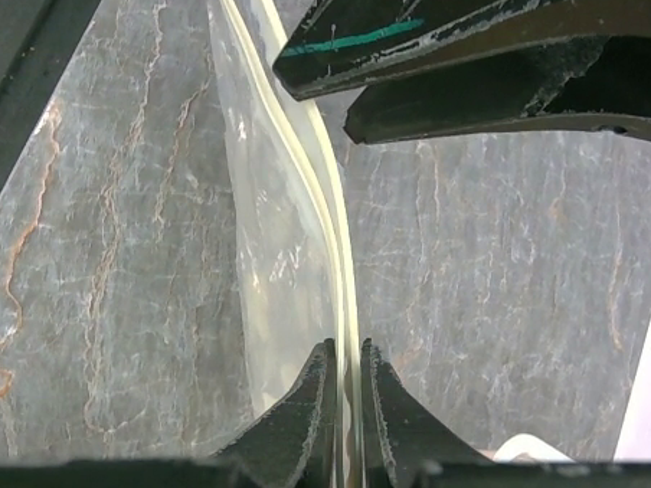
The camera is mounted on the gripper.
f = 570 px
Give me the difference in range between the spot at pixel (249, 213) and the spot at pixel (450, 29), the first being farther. 9.6 inches
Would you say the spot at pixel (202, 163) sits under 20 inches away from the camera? yes
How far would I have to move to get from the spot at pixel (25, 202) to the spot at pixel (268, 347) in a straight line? 6.6 inches
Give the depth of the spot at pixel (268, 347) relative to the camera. 14.9 inches
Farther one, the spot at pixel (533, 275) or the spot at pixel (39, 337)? the spot at pixel (533, 275)
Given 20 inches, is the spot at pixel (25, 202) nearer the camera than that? yes
